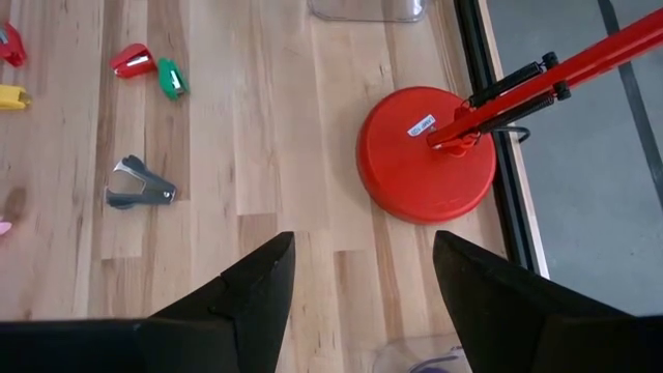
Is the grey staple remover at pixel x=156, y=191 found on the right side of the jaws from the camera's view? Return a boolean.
False
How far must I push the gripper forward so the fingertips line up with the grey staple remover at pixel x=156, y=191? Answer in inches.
~7.6 in.
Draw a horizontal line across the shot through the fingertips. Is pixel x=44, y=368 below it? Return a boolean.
True.
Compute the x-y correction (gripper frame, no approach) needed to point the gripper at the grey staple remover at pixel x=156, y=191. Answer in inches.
7.0 in left / 2.3 in down.
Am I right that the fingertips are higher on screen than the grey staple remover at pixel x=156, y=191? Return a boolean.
False.
